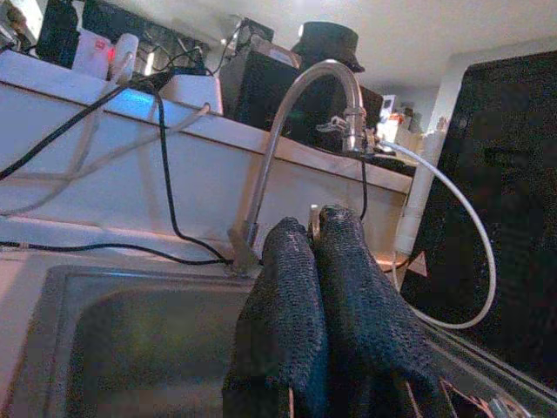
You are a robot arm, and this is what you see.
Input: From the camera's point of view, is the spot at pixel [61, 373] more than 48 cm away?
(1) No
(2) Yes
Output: (1)
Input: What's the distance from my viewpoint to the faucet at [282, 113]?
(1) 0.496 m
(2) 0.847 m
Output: (1)
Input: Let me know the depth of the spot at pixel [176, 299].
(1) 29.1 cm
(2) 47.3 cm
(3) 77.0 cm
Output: (2)
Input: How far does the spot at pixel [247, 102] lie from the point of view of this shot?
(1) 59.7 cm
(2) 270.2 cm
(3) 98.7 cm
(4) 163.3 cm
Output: (1)
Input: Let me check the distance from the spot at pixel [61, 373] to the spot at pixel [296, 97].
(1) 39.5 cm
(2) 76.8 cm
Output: (1)
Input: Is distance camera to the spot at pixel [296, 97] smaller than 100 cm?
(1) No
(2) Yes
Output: (2)
